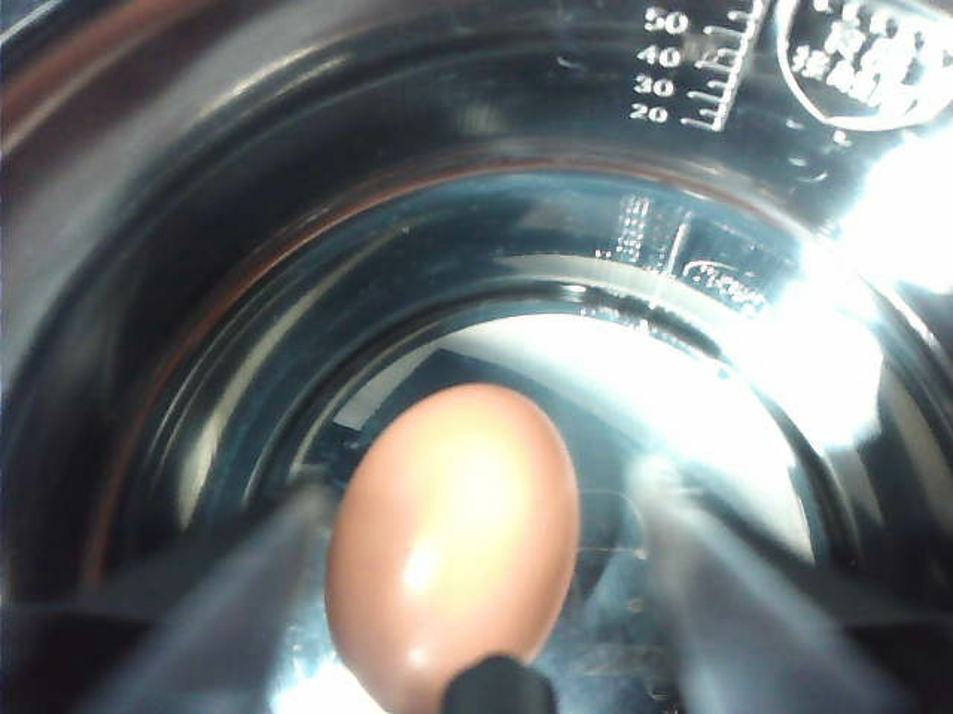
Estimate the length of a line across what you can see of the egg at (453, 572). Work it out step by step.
Actual span ~ 4.6 cm
Edge pixels: (453, 387), (453, 677)
Span in the image = 677 - 387 = 290 px
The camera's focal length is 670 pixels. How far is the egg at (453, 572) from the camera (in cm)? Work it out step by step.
Depth = focal length * actual span / span in the image = 670 * 4.6 / 290 = 10.6 cm
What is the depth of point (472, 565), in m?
0.100
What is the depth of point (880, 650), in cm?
7.2
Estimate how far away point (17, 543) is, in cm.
11.1
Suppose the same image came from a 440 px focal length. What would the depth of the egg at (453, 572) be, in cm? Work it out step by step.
Depth = focal length * actual span / span in the image = 440 * 4.6 / 290 = 7.0 cm
